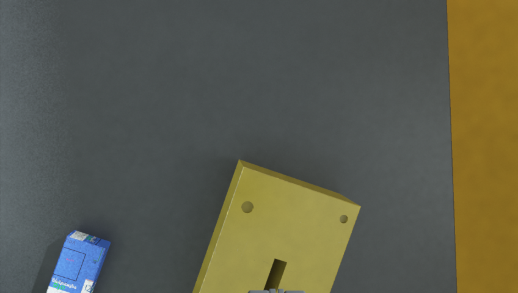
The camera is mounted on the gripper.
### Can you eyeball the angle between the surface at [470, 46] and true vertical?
0 deg.

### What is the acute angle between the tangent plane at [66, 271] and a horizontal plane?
0 deg.

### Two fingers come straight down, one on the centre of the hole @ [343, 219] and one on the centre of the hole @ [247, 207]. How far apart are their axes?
2.7 in.

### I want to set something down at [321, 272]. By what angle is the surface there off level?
0 deg.

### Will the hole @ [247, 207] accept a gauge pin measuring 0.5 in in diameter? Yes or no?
No.

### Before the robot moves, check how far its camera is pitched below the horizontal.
83 deg.

